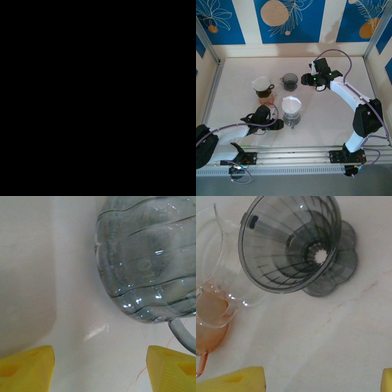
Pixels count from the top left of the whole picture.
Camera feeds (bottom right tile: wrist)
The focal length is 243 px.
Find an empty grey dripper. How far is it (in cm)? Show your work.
Position in the image: (296, 237)
Endpoints: (239, 237), (355, 237)
Size in the image = 355 − 239 = 116 px
Physical size ≈ 12.2 cm
Depth = focal length × physical size / size in the image = 243 × 12.2 / 116 = 25.6 cm
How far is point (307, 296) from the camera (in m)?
0.290
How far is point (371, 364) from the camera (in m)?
0.249
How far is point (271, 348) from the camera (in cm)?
30.2
